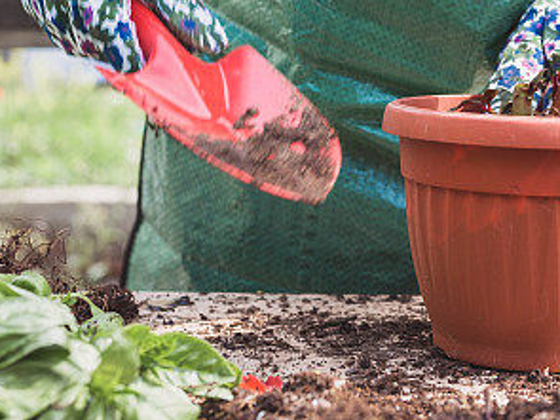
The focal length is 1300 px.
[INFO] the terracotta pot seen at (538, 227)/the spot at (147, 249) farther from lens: the spot at (147, 249)
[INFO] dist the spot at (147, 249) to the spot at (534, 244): 51.0 centimetres
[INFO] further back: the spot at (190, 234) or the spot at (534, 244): the spot at (190, 234)
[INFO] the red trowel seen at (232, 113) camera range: 73.4 centimetres
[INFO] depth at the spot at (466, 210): 68.8 centimetres
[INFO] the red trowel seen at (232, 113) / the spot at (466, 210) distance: 14.7 centimetres
